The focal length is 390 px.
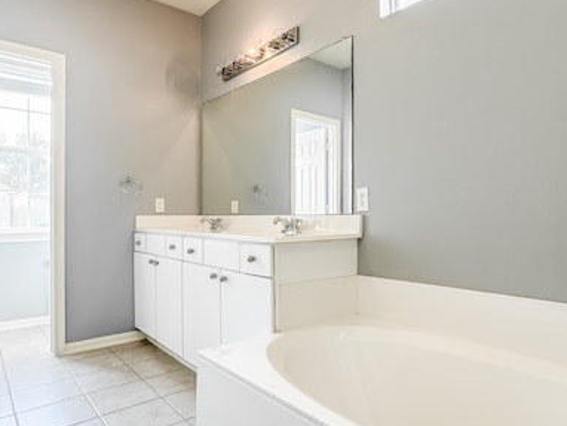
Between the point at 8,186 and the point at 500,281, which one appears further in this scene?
the point at 8,186

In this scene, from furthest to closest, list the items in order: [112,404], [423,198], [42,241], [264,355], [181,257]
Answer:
[42,241] → [181,257] → [112,404] → [423,198] → [264,355]

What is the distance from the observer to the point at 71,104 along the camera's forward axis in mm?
2835

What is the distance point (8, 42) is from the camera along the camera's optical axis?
2.63 m

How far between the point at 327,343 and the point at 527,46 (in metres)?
1.36

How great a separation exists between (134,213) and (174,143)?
63 centimetres

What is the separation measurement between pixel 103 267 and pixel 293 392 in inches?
89.4

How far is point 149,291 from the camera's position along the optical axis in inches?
112

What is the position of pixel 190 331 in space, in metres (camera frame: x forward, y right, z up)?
(2.35, -0.53, -0.70)

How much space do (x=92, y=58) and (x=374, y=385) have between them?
2826 mm

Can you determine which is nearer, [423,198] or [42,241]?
[423,198]

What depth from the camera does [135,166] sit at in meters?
3.07

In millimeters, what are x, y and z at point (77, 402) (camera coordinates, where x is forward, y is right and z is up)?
(2095, -1043, -974)

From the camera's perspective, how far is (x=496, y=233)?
144cm

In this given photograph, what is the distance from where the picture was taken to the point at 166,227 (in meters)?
3.17

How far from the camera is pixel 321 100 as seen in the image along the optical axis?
7.22ft

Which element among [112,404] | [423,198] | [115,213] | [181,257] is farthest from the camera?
[115,213]

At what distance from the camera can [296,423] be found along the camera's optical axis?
3.37ft

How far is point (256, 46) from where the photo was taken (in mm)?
2670

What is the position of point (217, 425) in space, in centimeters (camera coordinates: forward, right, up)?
(134, -22, -72)

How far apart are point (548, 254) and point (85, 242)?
2798mm

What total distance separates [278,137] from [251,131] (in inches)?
12.8

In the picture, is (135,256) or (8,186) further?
(8,186)
